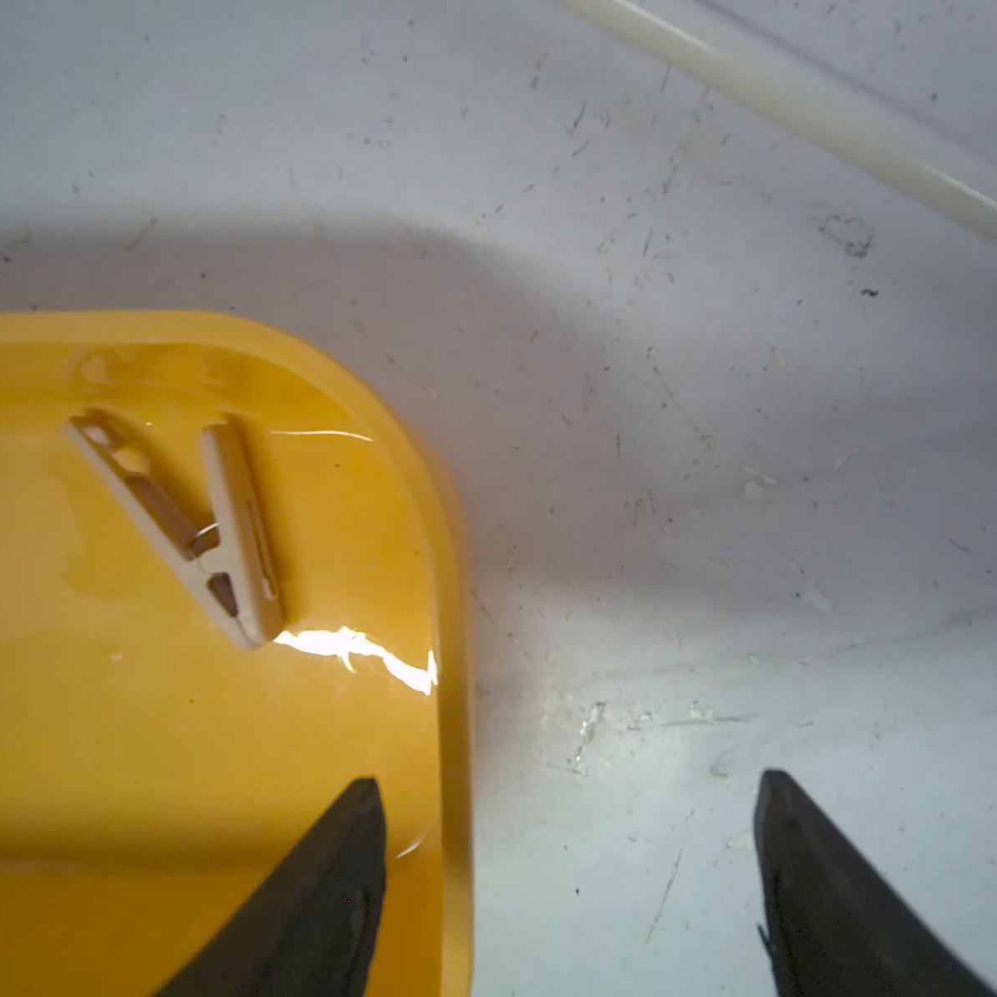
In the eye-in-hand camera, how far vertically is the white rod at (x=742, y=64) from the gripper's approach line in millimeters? up 116
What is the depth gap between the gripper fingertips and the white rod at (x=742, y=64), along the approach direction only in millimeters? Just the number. 123
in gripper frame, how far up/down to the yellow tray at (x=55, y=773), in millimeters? down 65
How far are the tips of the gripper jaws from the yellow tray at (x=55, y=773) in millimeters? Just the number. 181
